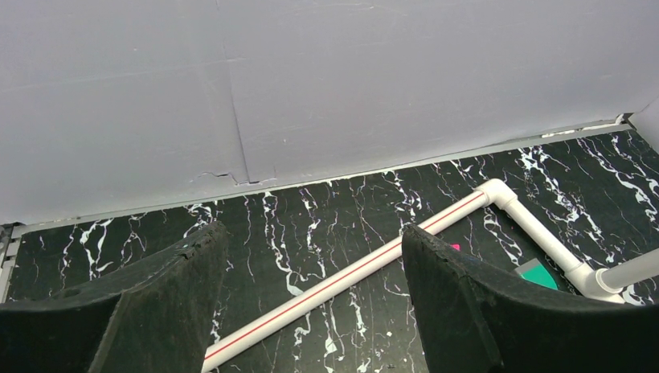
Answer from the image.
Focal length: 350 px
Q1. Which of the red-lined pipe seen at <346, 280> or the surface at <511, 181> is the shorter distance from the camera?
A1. red-lined pipe seen at <346, 280>

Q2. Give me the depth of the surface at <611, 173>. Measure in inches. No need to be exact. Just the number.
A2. 25

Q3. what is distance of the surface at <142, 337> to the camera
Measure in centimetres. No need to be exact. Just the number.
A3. 8

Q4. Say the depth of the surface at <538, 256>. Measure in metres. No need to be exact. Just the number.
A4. 0.53

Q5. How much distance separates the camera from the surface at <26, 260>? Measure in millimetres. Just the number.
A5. 487

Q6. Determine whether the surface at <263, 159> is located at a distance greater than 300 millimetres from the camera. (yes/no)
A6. Yes

